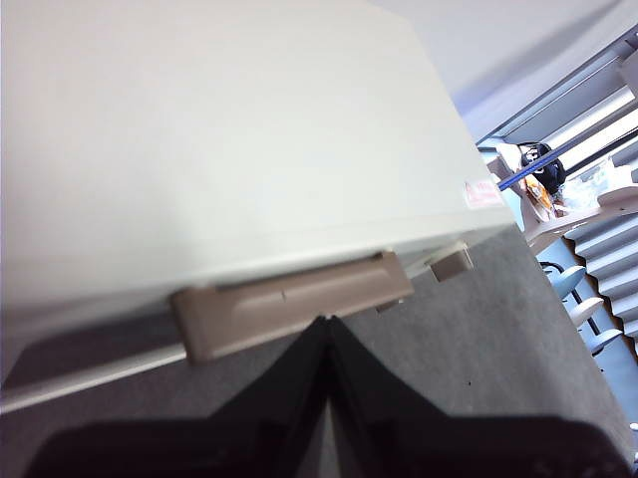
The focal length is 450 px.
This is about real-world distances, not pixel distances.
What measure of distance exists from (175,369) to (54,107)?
0.786 feet

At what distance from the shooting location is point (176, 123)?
184 mm

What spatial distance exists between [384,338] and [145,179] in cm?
38.2

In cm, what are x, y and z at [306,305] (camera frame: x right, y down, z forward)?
(-0.9, 2.9, 20.1)

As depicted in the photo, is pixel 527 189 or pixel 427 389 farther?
pixel 527 189

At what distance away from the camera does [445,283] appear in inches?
24.47

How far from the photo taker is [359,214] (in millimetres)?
231

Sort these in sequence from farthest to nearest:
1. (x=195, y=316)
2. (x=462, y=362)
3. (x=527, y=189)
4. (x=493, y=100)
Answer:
(x=527, y=189), (x=493, y=100), (x=462, y=362), (x=195, y=316)

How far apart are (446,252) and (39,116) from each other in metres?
0.270

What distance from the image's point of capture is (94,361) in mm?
257

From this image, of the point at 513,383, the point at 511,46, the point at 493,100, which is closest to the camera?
the point at 513,383

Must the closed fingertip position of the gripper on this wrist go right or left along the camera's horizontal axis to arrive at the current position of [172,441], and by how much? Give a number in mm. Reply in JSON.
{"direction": "left", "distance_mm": 19}

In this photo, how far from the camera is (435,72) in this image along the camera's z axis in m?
0.380

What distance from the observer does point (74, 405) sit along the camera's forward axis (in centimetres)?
29.5

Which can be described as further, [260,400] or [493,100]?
[493,100]

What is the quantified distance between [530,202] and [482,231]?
1715 millimetres

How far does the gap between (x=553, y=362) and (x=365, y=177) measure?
0.606 m

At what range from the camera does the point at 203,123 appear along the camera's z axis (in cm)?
19.3

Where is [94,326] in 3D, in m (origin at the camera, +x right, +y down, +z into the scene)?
(-0.090, 0.033, 0.176)

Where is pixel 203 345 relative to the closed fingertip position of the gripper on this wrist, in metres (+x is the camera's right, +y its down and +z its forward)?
(-0.046, 0.009, 0.042)

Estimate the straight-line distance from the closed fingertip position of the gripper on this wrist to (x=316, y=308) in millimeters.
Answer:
81

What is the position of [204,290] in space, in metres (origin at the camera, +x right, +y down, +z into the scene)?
(-0.047, 0.020, 0.176)

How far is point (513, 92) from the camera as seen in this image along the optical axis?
1.304 meters

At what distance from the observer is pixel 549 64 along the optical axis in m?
1.227

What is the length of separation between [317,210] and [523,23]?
92.3 centimetres

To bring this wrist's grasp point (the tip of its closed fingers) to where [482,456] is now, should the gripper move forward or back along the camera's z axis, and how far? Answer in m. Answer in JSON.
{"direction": "back", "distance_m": 0.072}

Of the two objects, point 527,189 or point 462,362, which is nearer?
point 462,362
